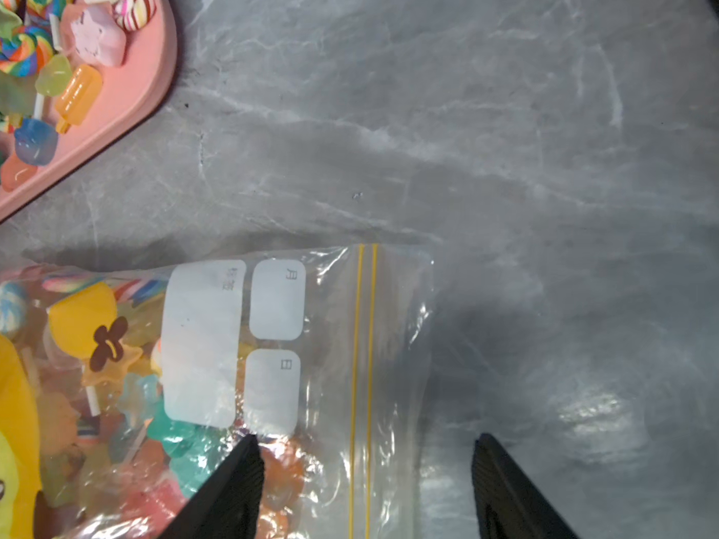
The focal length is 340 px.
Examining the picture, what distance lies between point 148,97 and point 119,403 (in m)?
0.124

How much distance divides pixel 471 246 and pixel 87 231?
19.1 cm

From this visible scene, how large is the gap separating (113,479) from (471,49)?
0.205 meters

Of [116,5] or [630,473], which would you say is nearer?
[630,473]

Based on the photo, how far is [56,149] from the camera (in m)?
0.183

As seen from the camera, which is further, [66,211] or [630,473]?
[66,211]

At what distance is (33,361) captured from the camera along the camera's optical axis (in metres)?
0.143

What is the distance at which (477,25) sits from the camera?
124 millimetres

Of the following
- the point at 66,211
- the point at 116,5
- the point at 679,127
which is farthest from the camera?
the point at 66,211

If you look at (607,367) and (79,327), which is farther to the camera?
(79,327)

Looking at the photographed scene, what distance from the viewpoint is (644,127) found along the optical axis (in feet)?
0.358

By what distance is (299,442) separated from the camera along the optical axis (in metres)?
0.131

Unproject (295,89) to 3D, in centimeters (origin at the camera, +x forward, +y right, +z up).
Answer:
(14.6, -2.7, 7.2)

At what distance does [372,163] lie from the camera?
13.6 cm

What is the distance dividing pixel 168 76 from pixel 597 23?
0.573 ft

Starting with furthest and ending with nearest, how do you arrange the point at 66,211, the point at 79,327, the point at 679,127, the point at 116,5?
1. the point at 66,211
2. the point at 116,5
3. the point at 79,327
4. the point at 679,127

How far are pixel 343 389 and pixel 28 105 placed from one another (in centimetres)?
21.1

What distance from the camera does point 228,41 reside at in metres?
0.156

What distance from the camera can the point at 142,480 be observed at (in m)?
0.136

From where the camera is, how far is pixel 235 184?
6.10 inches

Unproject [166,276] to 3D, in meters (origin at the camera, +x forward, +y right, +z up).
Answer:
(0.140, -0.077, -0.002)

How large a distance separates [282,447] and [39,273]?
133 mm

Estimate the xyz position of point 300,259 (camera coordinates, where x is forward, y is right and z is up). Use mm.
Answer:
(136, -23, 4)
